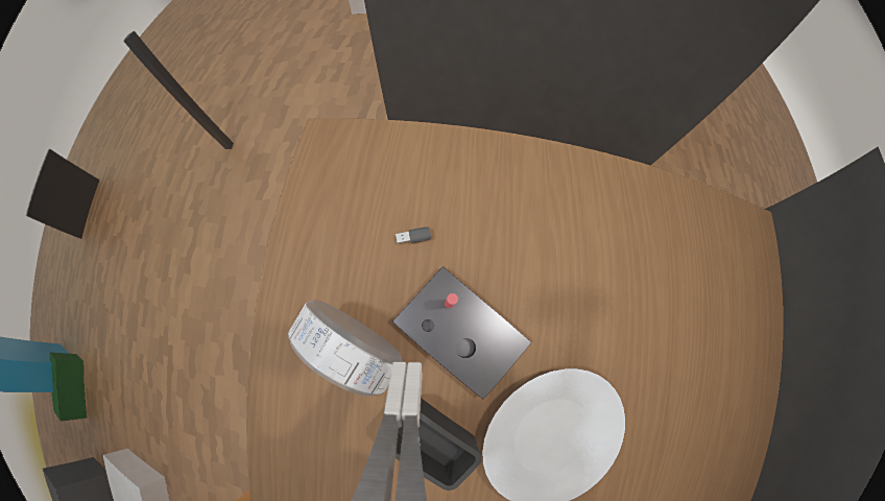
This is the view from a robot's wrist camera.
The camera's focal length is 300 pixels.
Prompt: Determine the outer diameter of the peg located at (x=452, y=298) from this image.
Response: 7 millimeters

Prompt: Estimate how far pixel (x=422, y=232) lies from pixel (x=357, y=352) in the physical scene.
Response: 128 millimeters

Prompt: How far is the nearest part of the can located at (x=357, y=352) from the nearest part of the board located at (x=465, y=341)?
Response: 15 millimeters

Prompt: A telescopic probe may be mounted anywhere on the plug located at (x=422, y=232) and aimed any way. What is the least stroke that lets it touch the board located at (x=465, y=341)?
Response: 29 millimeters

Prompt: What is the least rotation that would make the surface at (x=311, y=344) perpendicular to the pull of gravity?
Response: 15 degrees

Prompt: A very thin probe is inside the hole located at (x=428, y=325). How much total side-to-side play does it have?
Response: 10 millimeters

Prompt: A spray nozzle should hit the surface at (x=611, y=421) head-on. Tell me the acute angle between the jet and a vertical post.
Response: 31 degrees

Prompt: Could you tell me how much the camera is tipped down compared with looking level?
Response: 76 degrees

